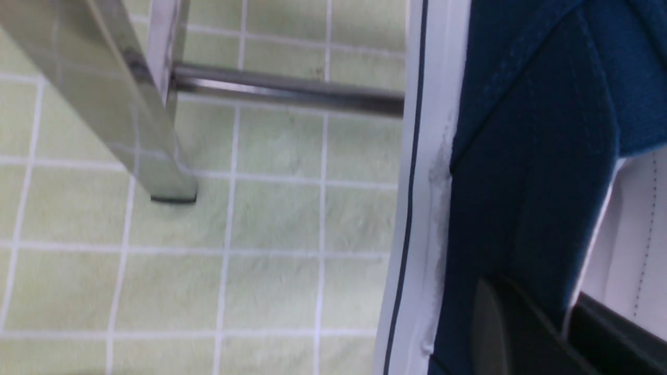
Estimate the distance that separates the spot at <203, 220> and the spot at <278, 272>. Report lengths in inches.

1.8

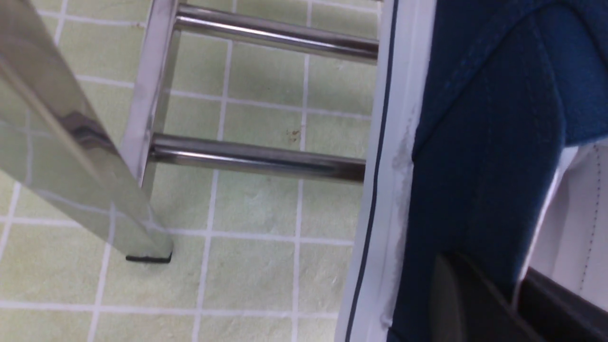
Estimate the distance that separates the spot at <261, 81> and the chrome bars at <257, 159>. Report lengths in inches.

4.1

